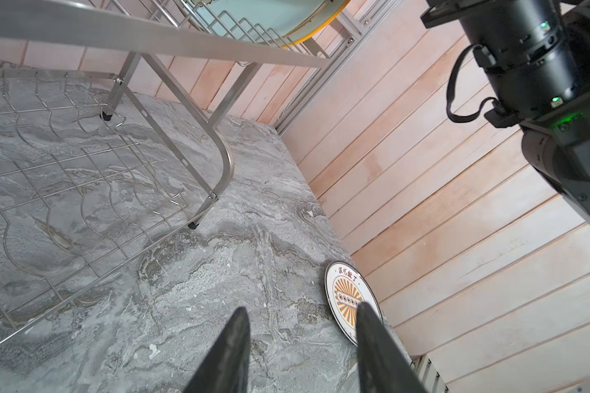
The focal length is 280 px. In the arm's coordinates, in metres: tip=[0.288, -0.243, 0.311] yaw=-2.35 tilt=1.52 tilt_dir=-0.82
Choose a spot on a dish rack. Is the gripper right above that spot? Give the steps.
Dish rack: at (116, 160)
Where the gripper would land: below the image
Gap right in the image ≈ -0.144 m
Gap up in the image ≈ 0.312 m
Image right, in the arm's axes = (cos(yaw), sin(yaw)) = (cos(-2.35), sin(-2.35)) = (-0.703, -0.711)
Image up, in the arm's axes = (-sin(yaw), cos(yaw)) = (0.711, -0.703)
Move = gap right · image right + gap up · image up = -0.144 · (-0.703, -0.711) + 0.312 · (0.711, -0.703) = (0.323, -0.117) m
Target = tip + move = (0.288, -0.243) + (0.323, -0.117) = (0.611, -0.360) m
Length of the move = √(0.323² + (-0.117)²) = 0.344 m
Lined up (within 0.02 m)? 0.344 ≥ 0.02, so no
